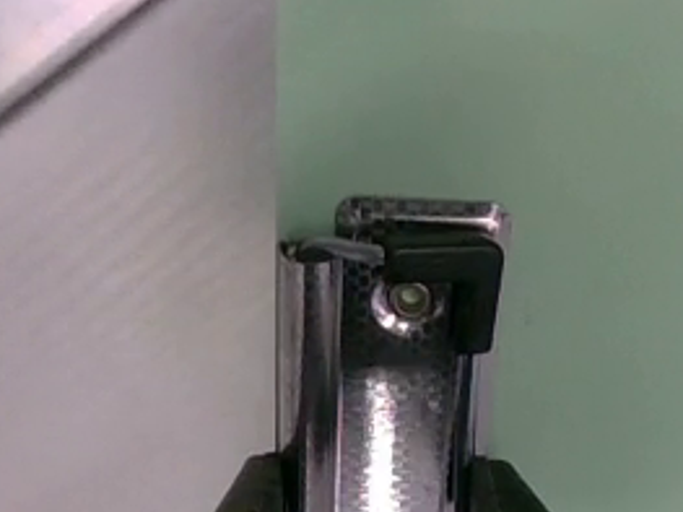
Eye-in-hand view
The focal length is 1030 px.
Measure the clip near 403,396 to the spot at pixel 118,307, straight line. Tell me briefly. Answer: 106 millimetres
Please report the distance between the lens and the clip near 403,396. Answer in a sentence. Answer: The clip near 403,396 sits about 138 millimetres away.
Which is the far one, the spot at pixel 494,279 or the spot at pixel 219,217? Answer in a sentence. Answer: I think the spot at pixel 219,217.
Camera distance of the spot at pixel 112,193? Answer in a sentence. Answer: I'd estimate 217 millimetres.
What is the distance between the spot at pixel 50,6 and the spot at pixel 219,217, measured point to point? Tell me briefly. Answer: Best guess: 53 millimetres.
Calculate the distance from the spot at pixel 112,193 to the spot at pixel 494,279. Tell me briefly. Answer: Roughly 111 millimetres in a straight line.
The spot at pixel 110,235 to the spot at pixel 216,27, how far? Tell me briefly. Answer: approx 50 millimetres
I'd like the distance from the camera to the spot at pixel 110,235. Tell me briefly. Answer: Close to 220 millimetres.
